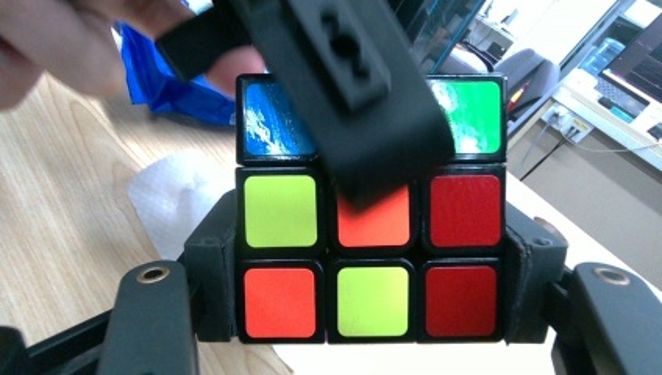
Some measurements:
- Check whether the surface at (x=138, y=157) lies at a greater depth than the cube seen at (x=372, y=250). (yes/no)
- Yes
